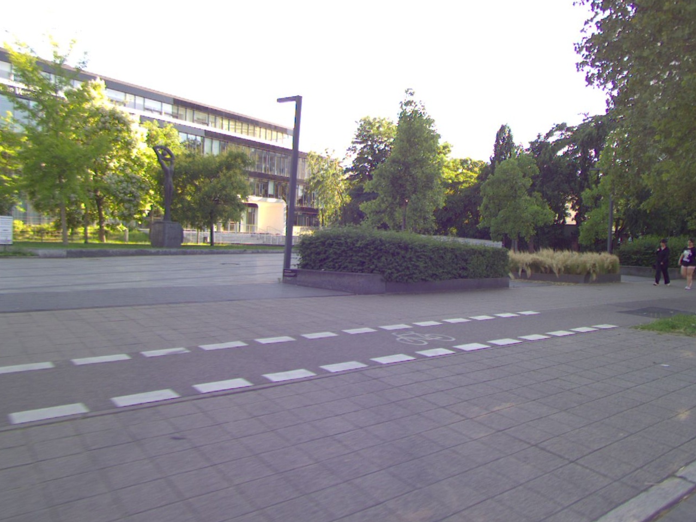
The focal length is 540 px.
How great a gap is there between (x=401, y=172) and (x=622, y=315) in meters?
12.3

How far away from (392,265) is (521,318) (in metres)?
3.84

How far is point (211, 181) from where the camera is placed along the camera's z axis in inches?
1117

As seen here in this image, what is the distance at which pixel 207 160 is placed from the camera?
94.9 feet

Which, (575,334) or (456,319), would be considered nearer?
(575,334)

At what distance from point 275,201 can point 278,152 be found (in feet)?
51.3

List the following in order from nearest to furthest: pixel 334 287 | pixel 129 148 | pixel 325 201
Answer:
pixel 334 287 → pixel 129 148 → pixel 325 201

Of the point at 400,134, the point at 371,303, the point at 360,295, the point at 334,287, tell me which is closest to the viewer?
the point at 371,303

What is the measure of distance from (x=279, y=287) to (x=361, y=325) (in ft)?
14.3

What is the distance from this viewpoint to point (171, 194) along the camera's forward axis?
28840mm

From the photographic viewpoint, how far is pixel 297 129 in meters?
13.7

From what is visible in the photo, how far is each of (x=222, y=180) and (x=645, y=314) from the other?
72.4 ft

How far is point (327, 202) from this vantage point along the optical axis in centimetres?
6493

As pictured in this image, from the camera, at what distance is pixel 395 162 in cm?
2088

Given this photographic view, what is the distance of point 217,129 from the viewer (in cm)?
6388

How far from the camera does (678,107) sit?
1344 cm

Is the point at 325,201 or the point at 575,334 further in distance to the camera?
the point at 325,201

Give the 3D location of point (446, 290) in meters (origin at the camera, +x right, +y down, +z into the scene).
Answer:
(2.38, 0.68, 13.09)

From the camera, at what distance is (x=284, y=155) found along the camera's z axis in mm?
73341

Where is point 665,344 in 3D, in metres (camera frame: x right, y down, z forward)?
(4.38, 1.10, 7.55)

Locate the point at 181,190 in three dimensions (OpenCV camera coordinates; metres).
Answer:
(-9.52, -3.85, 30.73)

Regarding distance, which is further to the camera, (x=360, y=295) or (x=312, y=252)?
(x=312, y=252)

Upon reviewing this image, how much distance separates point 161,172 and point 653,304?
24.1 metres
